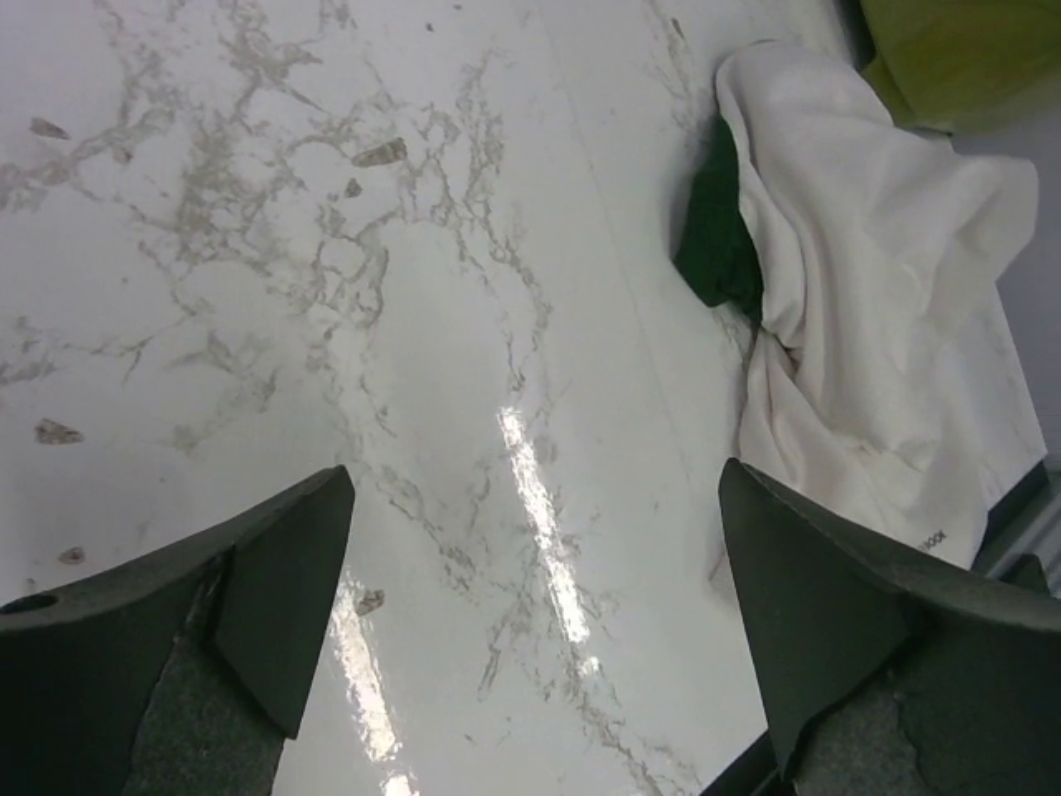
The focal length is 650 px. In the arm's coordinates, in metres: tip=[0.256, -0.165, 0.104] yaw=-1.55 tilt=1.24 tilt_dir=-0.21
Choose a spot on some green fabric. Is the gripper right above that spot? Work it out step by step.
Green fabric: at (717, 257)
Going straight down, the gripper lands at: (380, 519)
Offset right in the picture ≈ 0.164 m
Offset up in the picture ≈ 0.142 m
Picture right, in the arm's axes = (cos(yaw), sin(yaw)) = (cos(-1.55), sin(-1.55)) = (0.021, -1.000)
Picture up, in the arm's axes = (-sin(yaw), cos(yaw)) = (1.000, 0.021)
Move = offset right × picture right + offset up × picture up = 0.164 × (0.021, -1.000) + 0.142 × (1.000, 0.021) = (0.145, -0.161) m
Goal = tip + move = (0.256, -0.165) + (0.145, -0.161) = (0.401, -0.326) m
Length of the move = √(0.145² + (-0.161)²) = 0.217 m
Lined up (within 0.02 m)? 0.217 ≥ 0.02, so no
